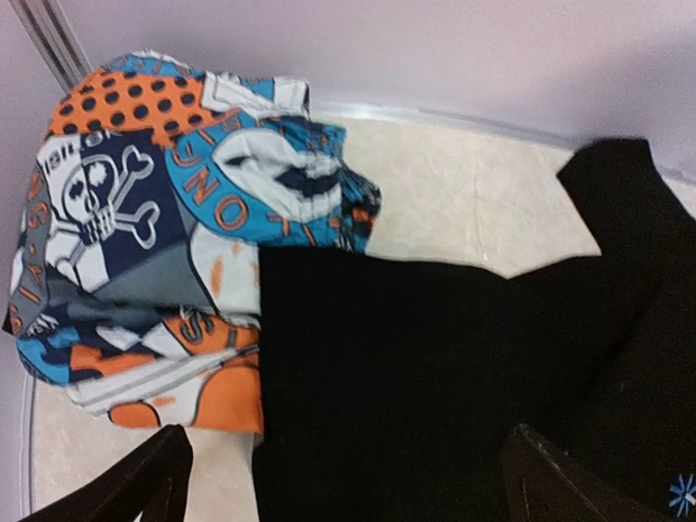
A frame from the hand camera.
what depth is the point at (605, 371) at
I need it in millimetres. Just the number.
321

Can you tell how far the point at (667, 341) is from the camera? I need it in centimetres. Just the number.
34

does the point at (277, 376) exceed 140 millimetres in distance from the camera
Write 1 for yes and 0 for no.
1

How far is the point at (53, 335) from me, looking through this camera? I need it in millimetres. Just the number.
193

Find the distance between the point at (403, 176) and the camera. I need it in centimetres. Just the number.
38

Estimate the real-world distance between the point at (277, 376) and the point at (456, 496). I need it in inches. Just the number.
7

